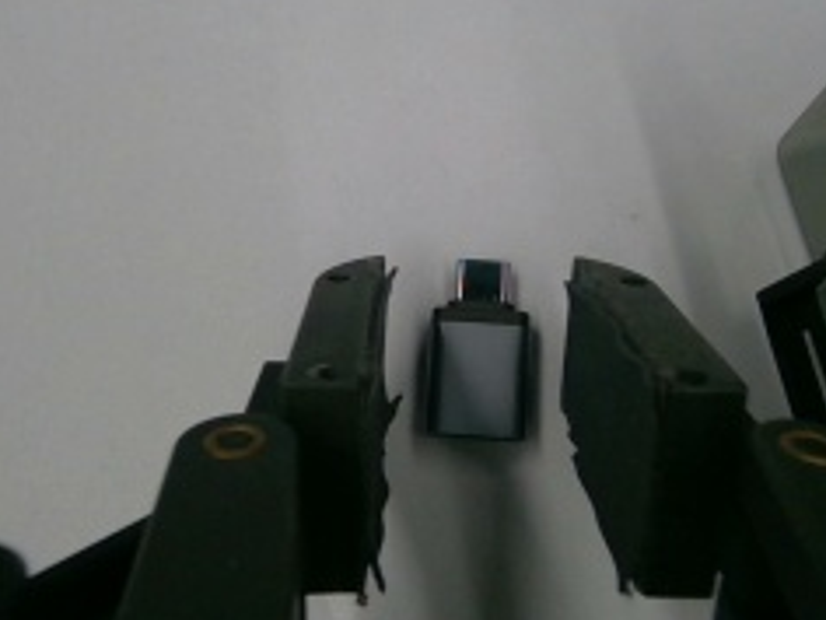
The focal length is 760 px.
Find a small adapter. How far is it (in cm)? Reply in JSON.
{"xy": [481, 327], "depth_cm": 11.0}
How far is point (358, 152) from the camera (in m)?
0.127
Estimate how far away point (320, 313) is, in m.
0.082
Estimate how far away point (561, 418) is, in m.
0.112
